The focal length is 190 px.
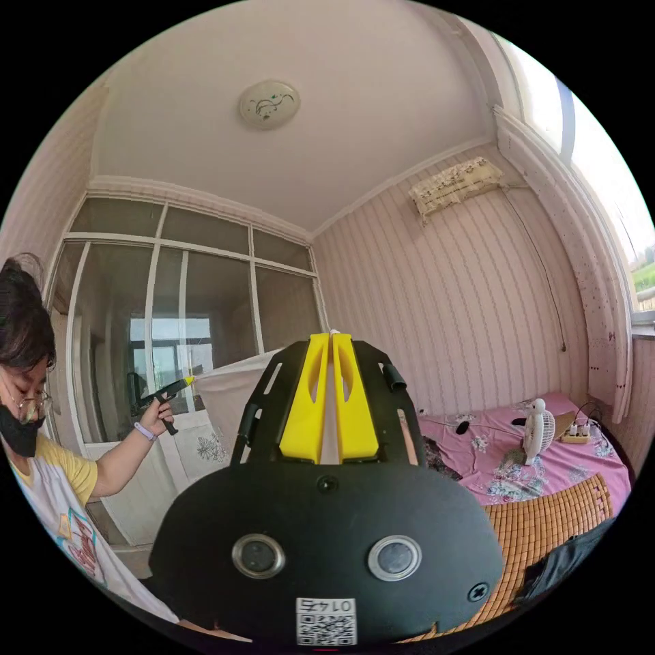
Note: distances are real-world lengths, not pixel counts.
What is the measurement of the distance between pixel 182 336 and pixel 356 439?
184.9 centimetres

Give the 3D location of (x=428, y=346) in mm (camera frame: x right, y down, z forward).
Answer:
(973, 128, 1692)

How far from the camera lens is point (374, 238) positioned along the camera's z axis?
80.56 inches

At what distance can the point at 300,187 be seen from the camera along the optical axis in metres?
1.795

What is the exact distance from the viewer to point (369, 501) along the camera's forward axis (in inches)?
1.52

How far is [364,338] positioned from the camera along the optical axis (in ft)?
7.140

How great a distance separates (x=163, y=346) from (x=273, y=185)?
6.448 ft

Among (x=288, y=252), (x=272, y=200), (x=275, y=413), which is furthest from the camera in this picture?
(x=288, y=252)

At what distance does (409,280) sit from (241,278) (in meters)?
1.766

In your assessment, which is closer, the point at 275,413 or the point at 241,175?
the point at 275,413

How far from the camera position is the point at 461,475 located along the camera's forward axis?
68.6 cm

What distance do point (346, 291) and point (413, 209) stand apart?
124.9 centimetres

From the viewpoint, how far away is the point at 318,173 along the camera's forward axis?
164.0 cm

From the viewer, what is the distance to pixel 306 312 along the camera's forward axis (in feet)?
8.390

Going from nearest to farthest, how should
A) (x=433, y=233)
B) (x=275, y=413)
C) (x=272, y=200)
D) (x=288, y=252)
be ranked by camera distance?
(x=275, y=413)
(x=433, y=233)
(x=272, y=200)
(x=288, y=252)

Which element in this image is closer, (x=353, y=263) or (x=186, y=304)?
(x=186, y=304)

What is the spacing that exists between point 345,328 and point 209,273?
5.427 ft

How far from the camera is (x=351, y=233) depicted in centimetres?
226.4

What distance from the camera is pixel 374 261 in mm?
2063

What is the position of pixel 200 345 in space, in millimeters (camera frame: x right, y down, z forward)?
(-1156, 108, 1510)

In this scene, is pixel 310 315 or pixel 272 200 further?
pixel 310 315

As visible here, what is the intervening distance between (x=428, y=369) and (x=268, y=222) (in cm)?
253.6

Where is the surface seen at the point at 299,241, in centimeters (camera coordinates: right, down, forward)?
(-41.0, -133.1, 257.4)
